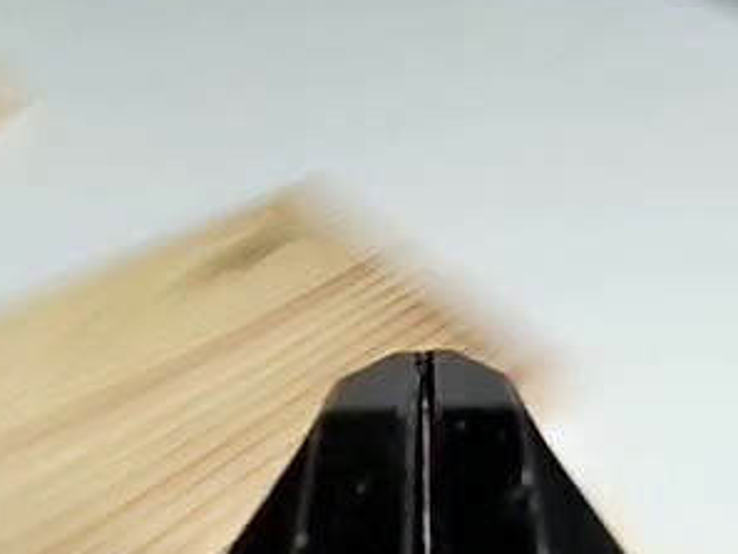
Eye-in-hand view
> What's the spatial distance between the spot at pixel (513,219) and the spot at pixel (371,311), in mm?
My estimate is 98 mm.
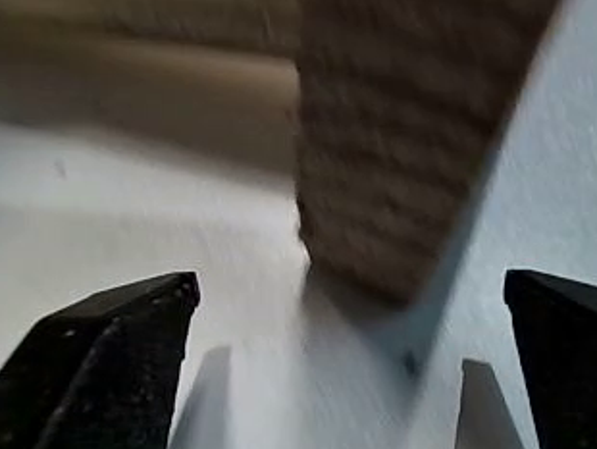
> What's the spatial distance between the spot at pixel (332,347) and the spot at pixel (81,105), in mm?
My estimate is 82 mm.
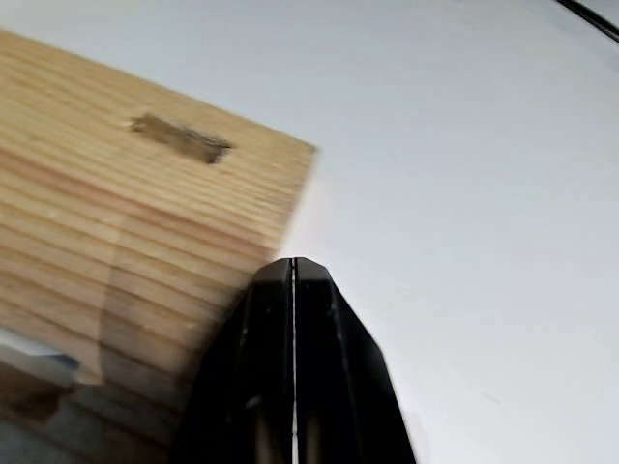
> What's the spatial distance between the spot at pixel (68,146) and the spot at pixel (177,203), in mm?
My estimate is 44 mm.
